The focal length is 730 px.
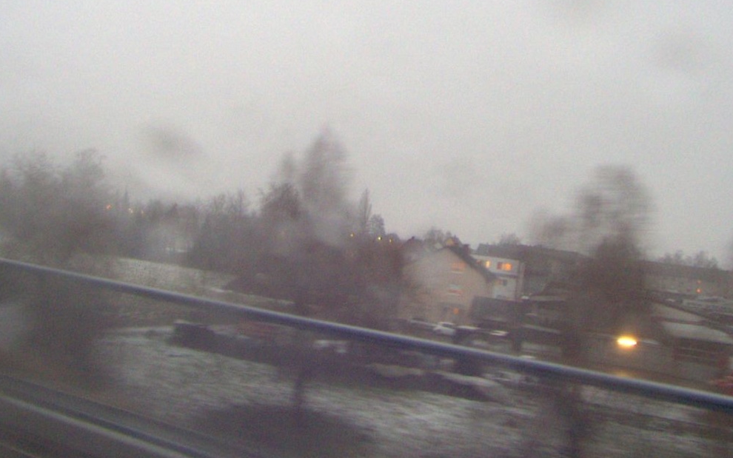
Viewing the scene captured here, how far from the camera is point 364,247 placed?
40876 mm

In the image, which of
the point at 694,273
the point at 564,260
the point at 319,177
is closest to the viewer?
the point at 694,273

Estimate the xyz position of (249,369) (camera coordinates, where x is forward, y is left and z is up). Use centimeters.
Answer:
(405, 66, -76)

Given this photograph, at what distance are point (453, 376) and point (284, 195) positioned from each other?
3769 cm

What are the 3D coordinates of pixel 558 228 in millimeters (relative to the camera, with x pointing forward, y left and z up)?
(34232, -8877, 19)

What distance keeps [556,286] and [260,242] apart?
1581 cm

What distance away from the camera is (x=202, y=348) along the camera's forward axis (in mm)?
4147

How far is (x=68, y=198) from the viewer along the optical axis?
23.6 meters

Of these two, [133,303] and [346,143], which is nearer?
[133,303]

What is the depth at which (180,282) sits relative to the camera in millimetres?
4243

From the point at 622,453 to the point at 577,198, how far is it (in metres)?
21.1

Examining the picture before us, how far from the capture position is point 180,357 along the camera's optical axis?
4.25m

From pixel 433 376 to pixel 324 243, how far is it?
38.6 metres

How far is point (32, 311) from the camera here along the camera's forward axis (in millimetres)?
4902

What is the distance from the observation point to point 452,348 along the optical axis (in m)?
3.34

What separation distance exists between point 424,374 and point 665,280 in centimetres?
1304

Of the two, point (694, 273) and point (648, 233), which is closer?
point (694, 273)

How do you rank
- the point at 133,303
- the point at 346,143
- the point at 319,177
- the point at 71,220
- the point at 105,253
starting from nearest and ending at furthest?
the point at 133,303 → the point at 71,220 → the point at 319,177 → the point at 346,143 → the point at 105,253

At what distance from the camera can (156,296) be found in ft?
14.2

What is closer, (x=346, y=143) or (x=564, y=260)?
(x=564, y=260)

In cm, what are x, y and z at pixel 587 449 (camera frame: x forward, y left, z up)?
(1545, -468, -451)

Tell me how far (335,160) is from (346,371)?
125 ft

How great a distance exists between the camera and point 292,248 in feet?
123
